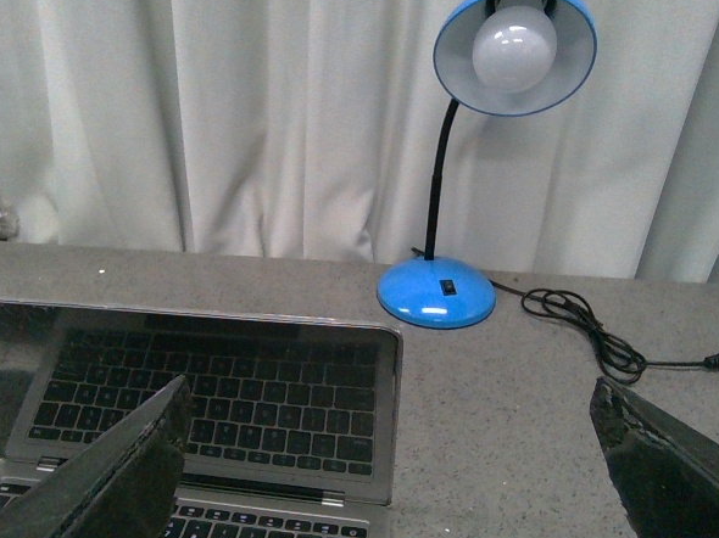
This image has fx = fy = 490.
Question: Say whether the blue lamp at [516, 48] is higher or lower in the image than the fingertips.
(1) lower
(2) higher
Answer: (2) higher

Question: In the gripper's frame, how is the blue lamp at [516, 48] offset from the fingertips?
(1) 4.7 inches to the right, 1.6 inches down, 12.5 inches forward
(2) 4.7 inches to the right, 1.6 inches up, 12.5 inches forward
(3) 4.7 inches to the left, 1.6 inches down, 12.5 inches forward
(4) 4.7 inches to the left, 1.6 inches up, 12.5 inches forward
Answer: (2) 4.7 inches to the right, 1.6 inches up, 12.5 inches forward

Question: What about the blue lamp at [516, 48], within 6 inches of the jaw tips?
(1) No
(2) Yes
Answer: (1) No

